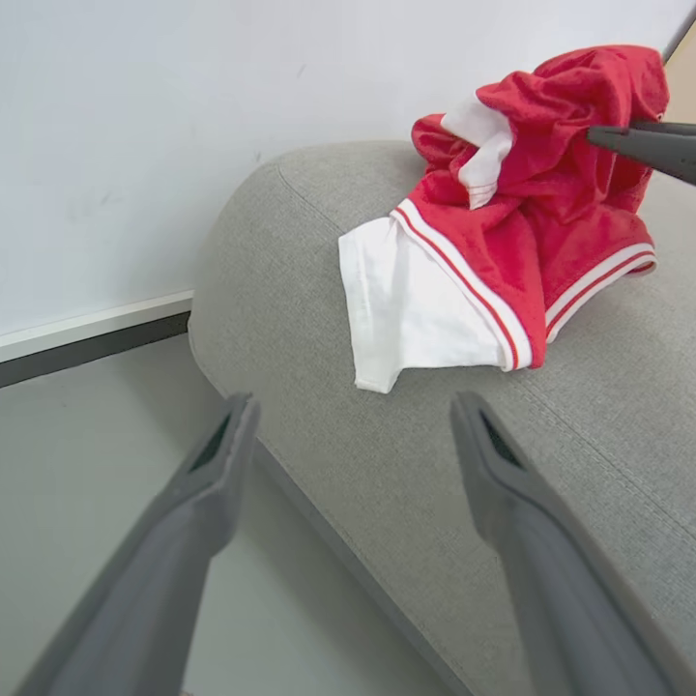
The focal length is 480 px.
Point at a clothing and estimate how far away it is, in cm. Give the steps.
Position in the image: (516, 222)
Opposite edges: (338, 245), (644, 193)
Size in the image = sqrt((644 - 338)**2 + (245 - 193)**2) = 310 px
True size ~ 23.4 cm
Depth = focal length * true size / size in the image = 480 * 23.4 / 310 = 36.2 cm
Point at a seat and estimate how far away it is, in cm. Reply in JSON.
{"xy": [643, 436], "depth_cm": 29.0}
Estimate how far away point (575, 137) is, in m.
0.311
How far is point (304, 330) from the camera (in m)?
0.374
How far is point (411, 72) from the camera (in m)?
0.644
